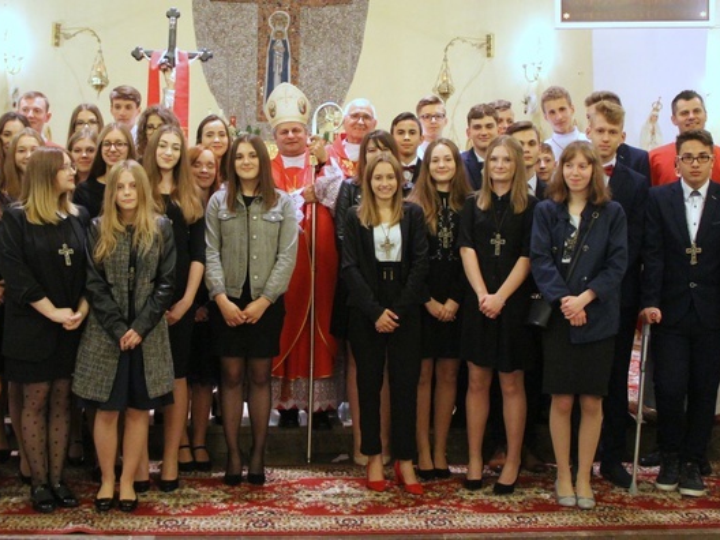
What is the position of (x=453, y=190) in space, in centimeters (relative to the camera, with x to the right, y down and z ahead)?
(42, -36, 421)

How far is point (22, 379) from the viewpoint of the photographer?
3.63m

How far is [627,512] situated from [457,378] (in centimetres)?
99

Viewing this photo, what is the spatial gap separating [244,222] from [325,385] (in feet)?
3.34

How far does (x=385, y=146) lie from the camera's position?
421 centimetres

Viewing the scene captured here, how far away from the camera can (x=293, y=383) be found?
15.3 ft

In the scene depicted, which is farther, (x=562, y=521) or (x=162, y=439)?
(x=162, y=439)

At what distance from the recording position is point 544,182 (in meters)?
4.51

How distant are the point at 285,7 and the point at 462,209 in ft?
25.0

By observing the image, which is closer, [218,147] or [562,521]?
[562,521]

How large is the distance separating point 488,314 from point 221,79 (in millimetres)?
7623

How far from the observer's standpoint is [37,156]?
3.62 meters

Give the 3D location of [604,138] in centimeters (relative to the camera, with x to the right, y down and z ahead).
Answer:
(114, -61, 439)

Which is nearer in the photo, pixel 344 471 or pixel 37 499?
pixel 37 499

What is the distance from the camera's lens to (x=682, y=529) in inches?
144

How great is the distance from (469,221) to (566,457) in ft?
3.49

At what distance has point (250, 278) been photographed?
407 centimetres

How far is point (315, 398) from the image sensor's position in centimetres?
464

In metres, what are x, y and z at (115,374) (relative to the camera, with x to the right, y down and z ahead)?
(-0.96, 0.41, 3.66)

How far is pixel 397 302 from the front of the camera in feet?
13.1

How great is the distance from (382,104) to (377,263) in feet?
24.2
